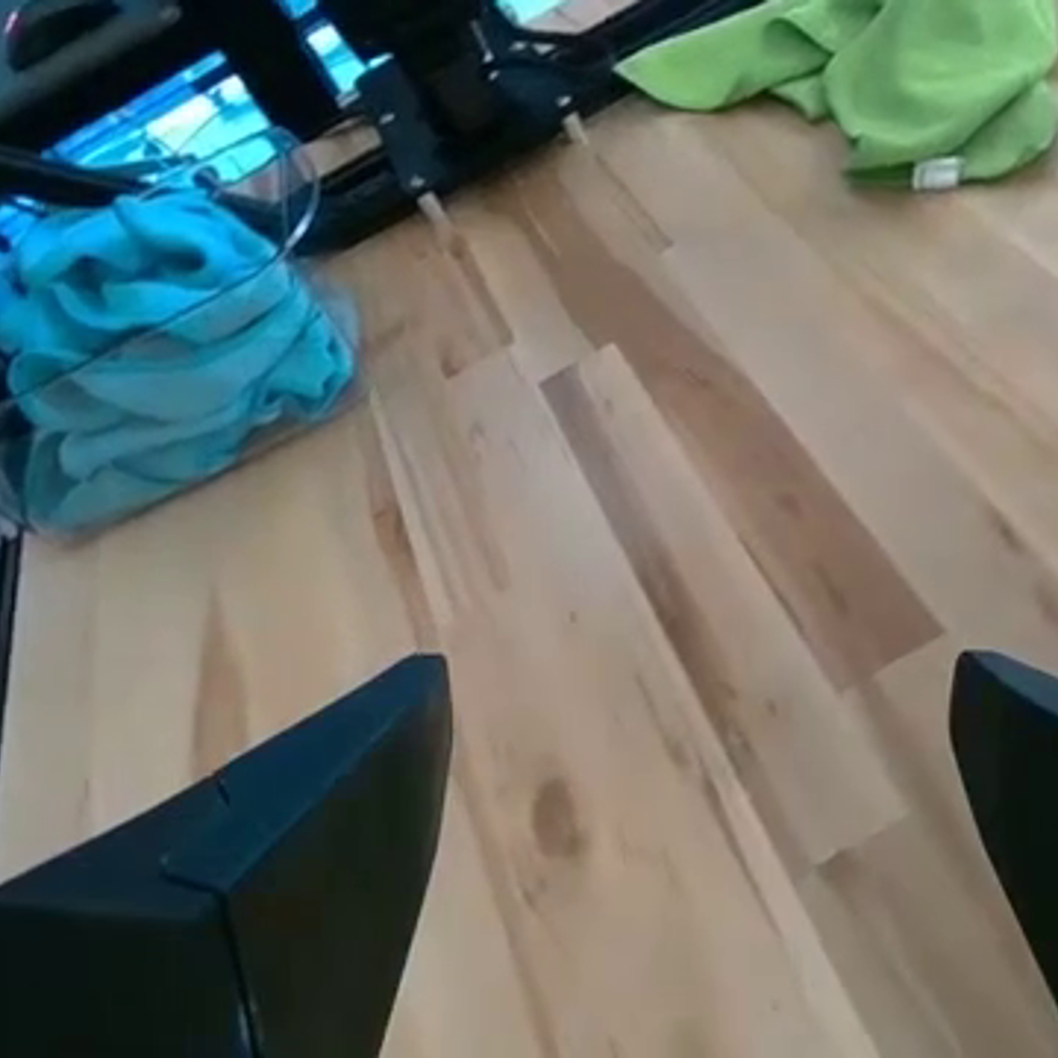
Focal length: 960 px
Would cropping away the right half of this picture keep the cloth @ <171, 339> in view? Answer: Yes.
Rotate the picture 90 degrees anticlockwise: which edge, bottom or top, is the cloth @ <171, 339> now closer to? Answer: Bottom.
